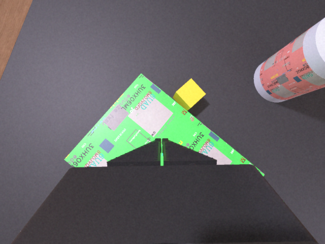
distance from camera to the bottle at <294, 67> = 21.6 cm
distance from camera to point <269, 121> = 28.4 cm
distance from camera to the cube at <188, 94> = 24.9 cm
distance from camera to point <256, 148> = 27.6 cm
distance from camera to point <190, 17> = 29.4 cm
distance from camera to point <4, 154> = 24.3 cm
